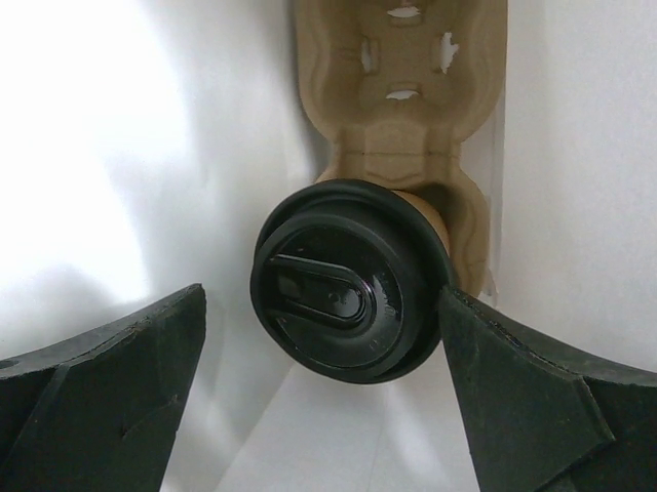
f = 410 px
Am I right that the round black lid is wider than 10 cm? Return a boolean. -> False
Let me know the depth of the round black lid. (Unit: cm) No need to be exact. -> 14
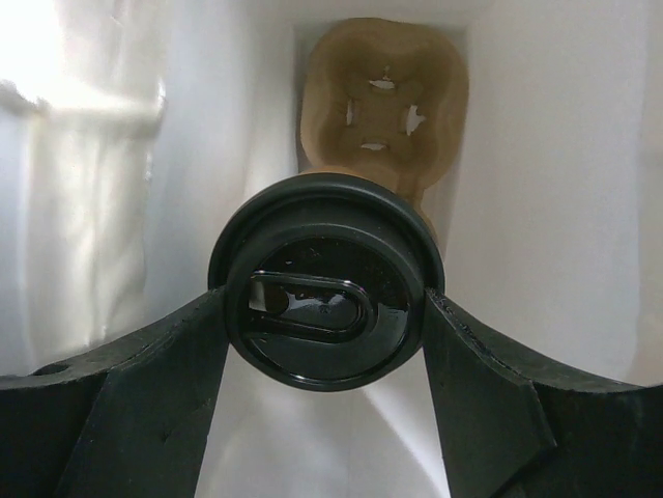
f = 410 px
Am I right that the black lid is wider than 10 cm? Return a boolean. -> False
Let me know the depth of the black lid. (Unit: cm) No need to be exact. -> 14
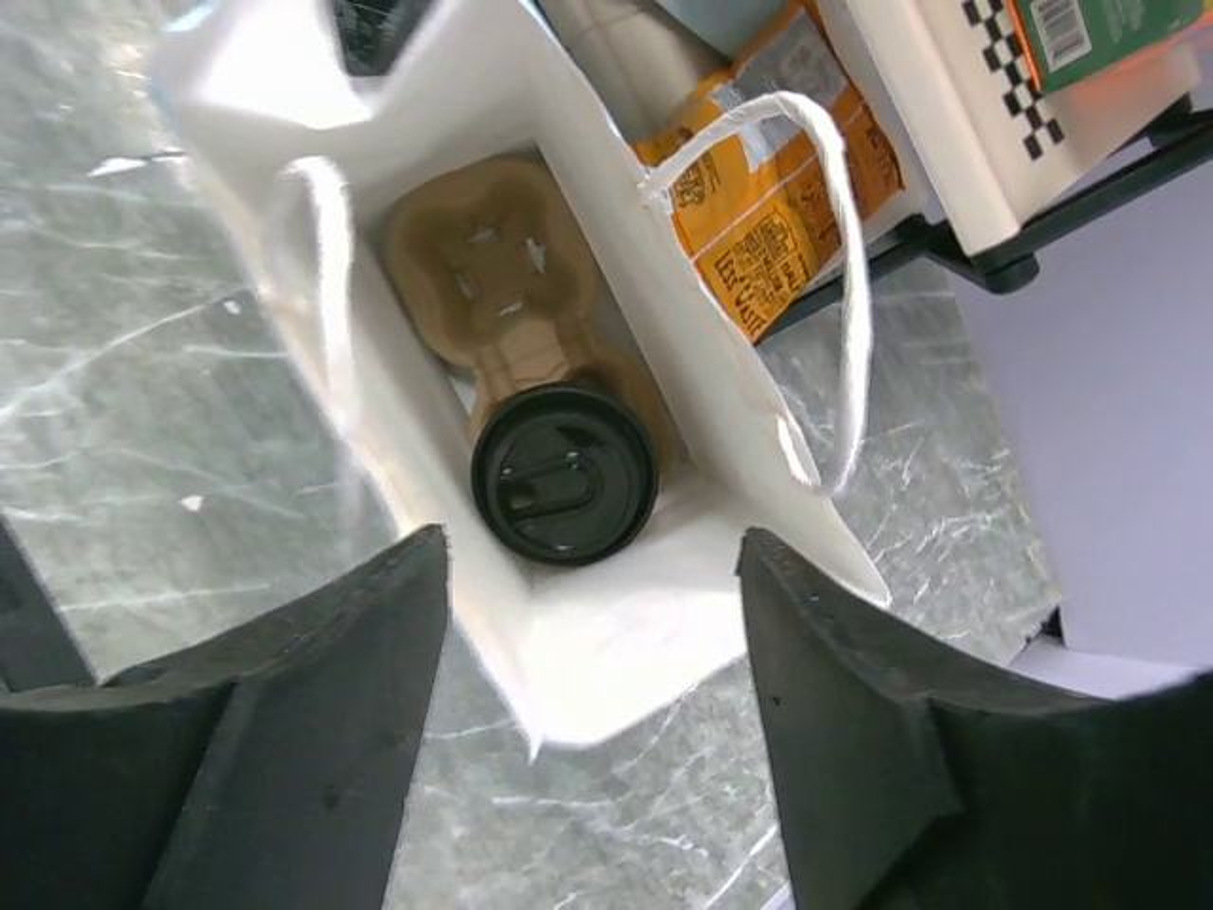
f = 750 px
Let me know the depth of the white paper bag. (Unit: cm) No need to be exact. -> 25
